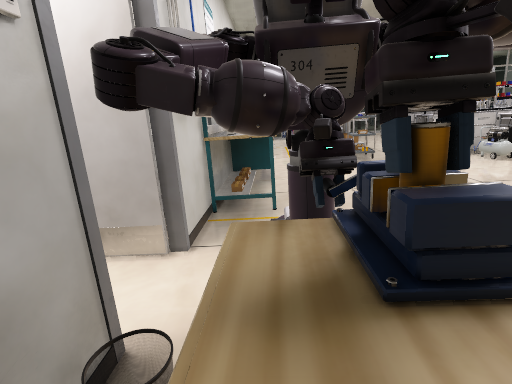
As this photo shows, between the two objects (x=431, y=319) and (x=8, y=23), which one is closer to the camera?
(x=431, y=319)

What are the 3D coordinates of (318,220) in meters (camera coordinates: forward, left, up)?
(0.436, -0.094, -0.043)

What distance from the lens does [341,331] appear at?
21.2 cm

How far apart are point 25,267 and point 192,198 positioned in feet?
5.566

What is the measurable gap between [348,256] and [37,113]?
1.022m

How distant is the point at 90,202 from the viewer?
3.647 ft

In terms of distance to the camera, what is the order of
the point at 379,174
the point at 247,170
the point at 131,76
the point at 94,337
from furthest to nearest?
the point at 247,170
the point at 94,337
the point at 131,76
the point at 379,174

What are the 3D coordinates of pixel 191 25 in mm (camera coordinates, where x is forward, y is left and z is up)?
(2790, 624, 1610)

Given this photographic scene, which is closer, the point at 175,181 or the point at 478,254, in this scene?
the point at 478,254

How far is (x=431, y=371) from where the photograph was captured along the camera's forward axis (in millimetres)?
175

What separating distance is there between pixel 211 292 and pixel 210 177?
9.348 feet

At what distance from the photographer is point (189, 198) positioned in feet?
7.955

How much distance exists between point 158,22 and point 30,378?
6.497ft

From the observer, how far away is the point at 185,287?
5.820 ft

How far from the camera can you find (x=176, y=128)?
7.190ft

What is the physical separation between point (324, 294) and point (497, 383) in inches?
4.78

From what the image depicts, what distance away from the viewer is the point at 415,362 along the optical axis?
182 mm

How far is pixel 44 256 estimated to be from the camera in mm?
895

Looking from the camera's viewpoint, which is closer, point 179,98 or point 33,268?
point 179,98

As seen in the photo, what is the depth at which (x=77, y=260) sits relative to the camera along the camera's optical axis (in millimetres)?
1040

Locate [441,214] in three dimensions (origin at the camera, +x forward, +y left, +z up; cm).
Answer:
(22.7, -14.6, -1.8)

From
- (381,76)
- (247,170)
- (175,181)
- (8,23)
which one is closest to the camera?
(381,76)

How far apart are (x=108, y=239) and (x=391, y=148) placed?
7.717ft
